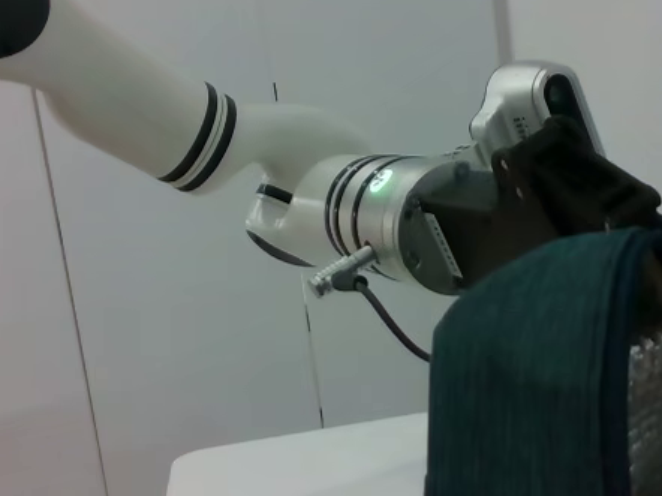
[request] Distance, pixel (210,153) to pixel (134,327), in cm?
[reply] About 105.7 centimetres
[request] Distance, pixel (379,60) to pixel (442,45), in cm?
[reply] About 10.2 centimetres
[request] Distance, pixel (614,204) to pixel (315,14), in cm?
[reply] About 119.1 centimetres
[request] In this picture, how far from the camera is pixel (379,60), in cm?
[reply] About 145.3 centimetres
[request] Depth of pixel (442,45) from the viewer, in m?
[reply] About 1.447 metres
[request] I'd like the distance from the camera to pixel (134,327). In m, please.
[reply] About 1.506 metres
